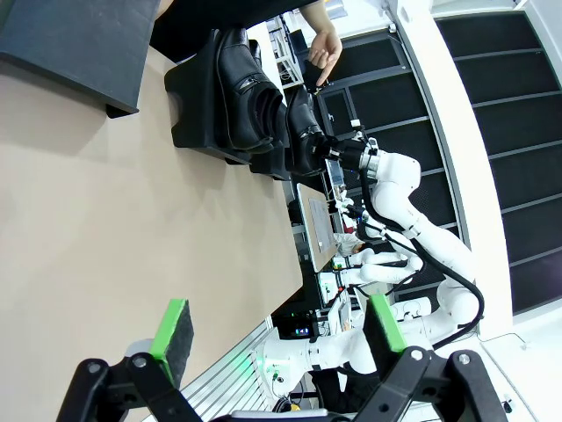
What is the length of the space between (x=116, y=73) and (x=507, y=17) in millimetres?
6186

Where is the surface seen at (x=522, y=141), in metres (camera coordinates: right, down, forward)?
(3.721, -1.146, 3.786)

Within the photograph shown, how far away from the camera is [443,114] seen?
4236 millimetres

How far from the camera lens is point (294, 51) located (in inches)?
175.35

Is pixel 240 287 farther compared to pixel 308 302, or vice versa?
pixel 308 302

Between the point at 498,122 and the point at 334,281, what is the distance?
390.1 cm

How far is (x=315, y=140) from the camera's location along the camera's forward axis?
913 millimetres

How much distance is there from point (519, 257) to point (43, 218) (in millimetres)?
5371

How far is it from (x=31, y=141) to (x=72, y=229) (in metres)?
0.110

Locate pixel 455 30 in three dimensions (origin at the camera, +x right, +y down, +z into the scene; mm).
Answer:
(2878, -3053, 4051)

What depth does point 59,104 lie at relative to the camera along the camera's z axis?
0.991 ft

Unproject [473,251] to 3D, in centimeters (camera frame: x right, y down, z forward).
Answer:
(286.5, 52.1, 410.8)

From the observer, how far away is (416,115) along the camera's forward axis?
15.180 feet

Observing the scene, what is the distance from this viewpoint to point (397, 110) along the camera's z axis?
15.550 ft

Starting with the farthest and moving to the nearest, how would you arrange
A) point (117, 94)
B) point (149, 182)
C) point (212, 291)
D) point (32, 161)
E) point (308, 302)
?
point (308, 302) > point (212, 291) > point (149, 182) > point (117, 94) > point (32, 161)

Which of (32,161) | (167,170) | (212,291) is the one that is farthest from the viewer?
(212,291)

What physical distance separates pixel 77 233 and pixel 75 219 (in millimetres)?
16

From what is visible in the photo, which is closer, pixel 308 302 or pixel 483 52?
pixel 308 302

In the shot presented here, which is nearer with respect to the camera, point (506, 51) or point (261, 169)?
point (261, 169)

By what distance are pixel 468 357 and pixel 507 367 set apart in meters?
4.509

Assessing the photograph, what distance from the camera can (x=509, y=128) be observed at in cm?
385.8

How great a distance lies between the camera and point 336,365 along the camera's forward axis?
0.904 meters

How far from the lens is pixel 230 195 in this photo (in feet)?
2.432
